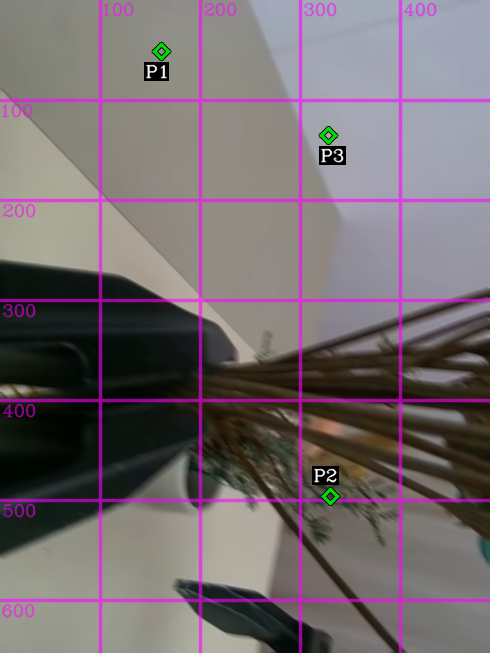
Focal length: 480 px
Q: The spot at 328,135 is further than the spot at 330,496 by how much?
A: Close to 50.4 cm.
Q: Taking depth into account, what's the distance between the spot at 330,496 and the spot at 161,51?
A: About 43.3 cm.
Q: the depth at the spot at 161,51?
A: That's 46.1 cm.
